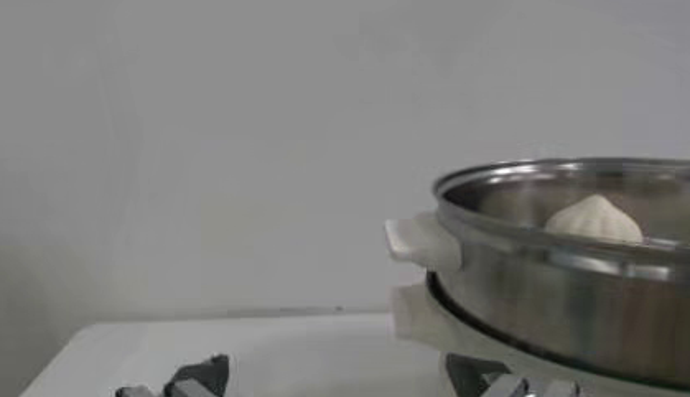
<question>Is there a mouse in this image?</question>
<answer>no</answer>
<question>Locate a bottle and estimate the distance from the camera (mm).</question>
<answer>I can't find the bottle in this picture.</answer>
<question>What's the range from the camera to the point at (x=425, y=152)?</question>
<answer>Close to 679 mm.</answer>
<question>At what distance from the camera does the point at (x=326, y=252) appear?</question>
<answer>Somewhere near 699 mm.</answer>
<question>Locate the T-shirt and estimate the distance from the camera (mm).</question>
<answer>I don't see any T-shirt in this image.</answer>
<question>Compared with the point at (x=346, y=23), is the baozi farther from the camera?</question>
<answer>no</answer>
